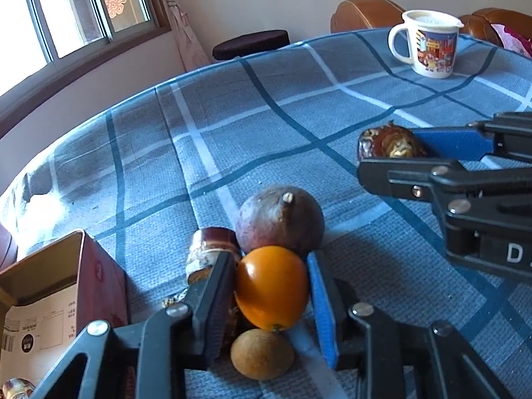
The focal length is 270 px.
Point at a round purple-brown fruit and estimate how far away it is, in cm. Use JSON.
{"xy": [278, 219], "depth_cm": 13.4}
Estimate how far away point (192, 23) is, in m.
2.057
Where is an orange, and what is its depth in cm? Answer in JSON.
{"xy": [271, 288], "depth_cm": 10.4}
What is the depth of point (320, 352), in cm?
11.7
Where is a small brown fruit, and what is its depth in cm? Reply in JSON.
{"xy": [262, 348], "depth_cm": 10.6}
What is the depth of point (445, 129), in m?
0.123
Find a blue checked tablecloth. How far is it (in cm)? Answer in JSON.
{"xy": [278, 108], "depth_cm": 32.6}
